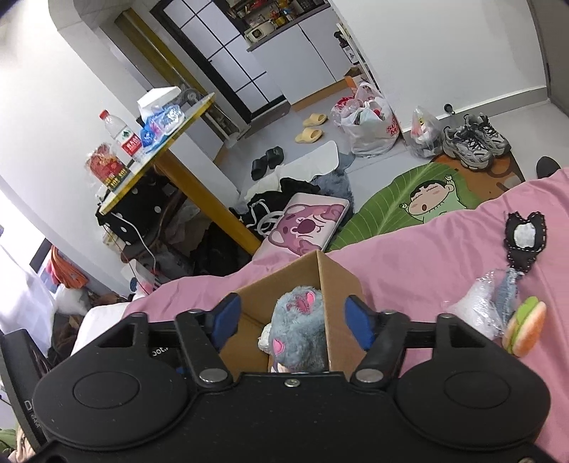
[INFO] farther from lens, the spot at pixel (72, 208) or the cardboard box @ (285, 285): the spot at pixel (72, 208)
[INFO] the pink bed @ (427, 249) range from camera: 29.2 cm
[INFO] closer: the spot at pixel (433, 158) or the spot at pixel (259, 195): the spot at pixel (433, 158)
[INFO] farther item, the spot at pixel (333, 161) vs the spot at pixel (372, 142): the spot at pixel (333, 161)
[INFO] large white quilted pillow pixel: large white quilted pillow not visible
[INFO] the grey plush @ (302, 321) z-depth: 23.2 cm
